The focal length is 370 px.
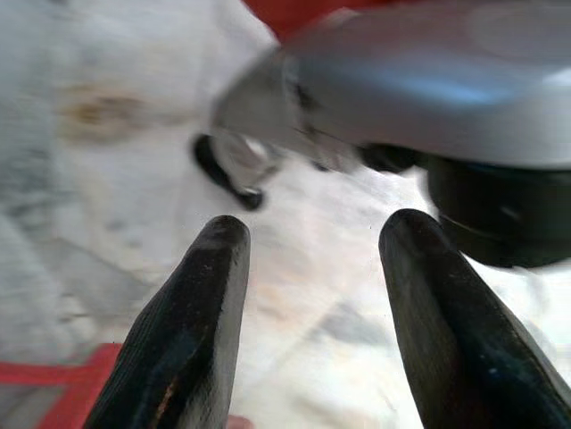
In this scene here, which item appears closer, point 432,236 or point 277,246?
point 432,236

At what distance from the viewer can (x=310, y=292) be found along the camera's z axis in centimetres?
70.8

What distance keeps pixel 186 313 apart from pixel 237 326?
0.078 ft

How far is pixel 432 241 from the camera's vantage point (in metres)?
0.080

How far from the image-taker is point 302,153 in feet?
0.785

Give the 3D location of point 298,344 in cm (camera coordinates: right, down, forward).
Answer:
(1.9, 25.2, 70.1)

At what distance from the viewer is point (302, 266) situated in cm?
70.5

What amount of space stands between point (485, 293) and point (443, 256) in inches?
0.45

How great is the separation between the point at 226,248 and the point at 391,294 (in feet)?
0.153

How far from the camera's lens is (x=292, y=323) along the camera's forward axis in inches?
27.46

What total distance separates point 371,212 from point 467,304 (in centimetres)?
70.3

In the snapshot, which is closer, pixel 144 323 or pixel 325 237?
pixel 144 323

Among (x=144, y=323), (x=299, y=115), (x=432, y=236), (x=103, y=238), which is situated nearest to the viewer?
(x=144, y=323)

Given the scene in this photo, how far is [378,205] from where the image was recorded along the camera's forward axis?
75.6 centimetres

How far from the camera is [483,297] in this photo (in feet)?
0.209

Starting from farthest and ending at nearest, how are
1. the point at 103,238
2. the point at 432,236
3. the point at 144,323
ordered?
1. the point at 103,238
2. the point at 432,236
3. the point at 144,323

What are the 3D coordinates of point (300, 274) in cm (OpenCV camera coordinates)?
(2.2, 11.7, 70.3)

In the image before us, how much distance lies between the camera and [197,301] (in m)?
0.062

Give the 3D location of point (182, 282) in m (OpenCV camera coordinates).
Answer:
(-0.020, 0.013, 0.067)

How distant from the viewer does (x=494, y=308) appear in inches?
2.43

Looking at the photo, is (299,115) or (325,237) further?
(325,237)

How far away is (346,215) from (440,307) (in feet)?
2.231

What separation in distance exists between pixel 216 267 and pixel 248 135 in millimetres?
223
